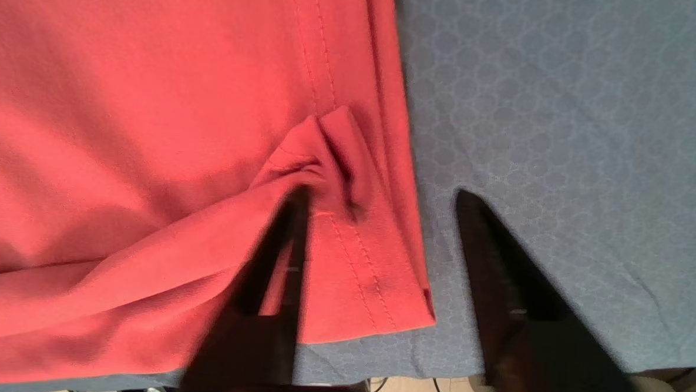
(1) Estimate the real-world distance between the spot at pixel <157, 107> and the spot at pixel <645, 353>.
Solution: 24.7 cm
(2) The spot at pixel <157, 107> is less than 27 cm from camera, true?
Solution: Yes
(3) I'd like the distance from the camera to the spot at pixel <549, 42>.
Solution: 11.4 cm
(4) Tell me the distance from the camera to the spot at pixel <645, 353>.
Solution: 19.0 cm
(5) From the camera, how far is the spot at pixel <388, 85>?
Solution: 11.6 cm
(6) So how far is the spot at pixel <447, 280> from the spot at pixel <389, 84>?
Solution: 8.9 cm
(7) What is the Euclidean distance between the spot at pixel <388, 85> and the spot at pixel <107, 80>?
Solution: 8.2 cm
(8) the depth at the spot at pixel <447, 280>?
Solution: 16.2 cm
